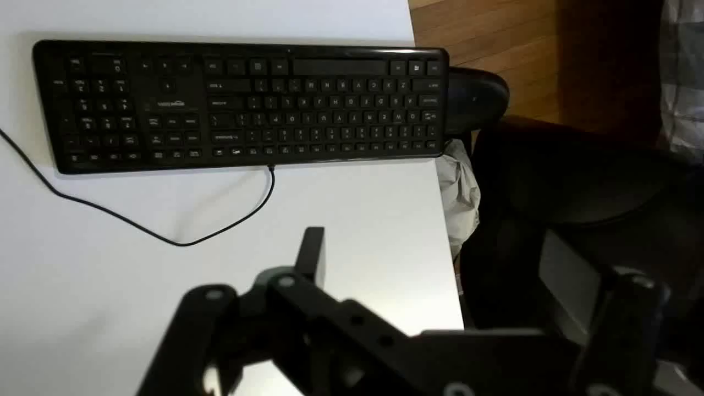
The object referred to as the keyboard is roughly 45 cm long.
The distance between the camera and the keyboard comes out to 46 cm.
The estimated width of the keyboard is 14 cm.
